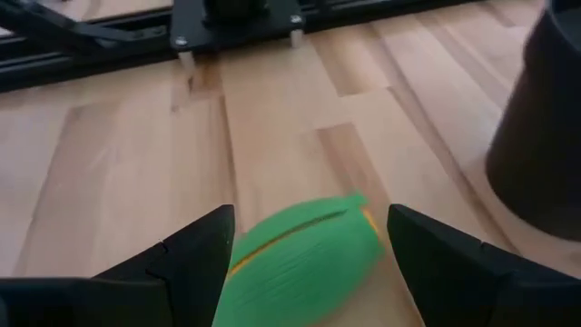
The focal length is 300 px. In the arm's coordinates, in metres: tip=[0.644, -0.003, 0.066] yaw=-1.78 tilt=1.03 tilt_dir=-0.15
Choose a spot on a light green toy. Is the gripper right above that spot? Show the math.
Light green toy: pixel (304, 259)
Going straight down, the gripper lands at: (319, 249)
Offset right in the picture ≈ -0.006 m
Offset up in the picture ≈ -0.003 m
Picture right, in the arm's axes = (cos(yaw), sin(yaw)) = (cos(-1.78), sin(-1.78)) = (-0.208, -0.978)
Picture up, in the arm's axes = (-sin(yaw), cos(yaw)) = (0.978, -0.208)
Move = offset right × picture right + offset up × picture up = -0.006 × (-0.208, -0.978) + (-0.003) × (0.978, -0.208) = (-0.002, 0.006) m
New position = tip + move = (0.644, -0.003) + (-0.002, 0.006) = (0.642, 0.003) m
Distance to move = √((-0.002)² + 0.006²) = 0.006 m
Lined up (within 0.02 m)? 0.006 < 0.02, so yes
